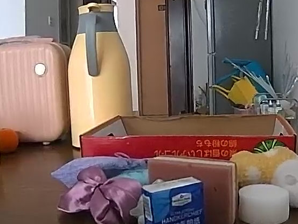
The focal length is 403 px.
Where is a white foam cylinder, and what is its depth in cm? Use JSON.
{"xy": [262, 204], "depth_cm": 44.0}
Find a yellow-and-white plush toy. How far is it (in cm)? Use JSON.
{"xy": [280, 174], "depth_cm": 49.6}
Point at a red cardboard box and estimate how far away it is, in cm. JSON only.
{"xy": [186, 144], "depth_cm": 59.3}
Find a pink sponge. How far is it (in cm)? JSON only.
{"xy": [221, 193], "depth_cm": 43.4}
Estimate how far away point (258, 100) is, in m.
2.709
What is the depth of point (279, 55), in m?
2.993
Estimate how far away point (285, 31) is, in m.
2.764
